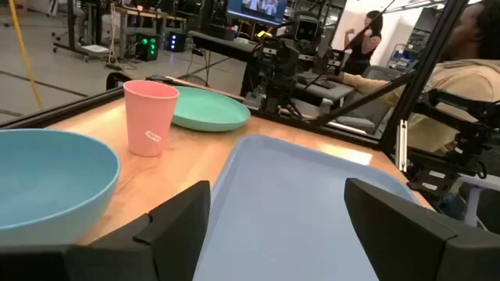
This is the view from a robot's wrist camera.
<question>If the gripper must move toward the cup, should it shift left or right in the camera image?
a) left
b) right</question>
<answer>a</answer>
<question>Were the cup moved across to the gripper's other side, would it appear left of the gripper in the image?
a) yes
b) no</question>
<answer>b</answer>
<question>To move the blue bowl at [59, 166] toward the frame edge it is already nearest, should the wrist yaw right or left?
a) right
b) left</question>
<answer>a</answer>
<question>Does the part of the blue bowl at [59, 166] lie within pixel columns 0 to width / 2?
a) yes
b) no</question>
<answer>a</answer>
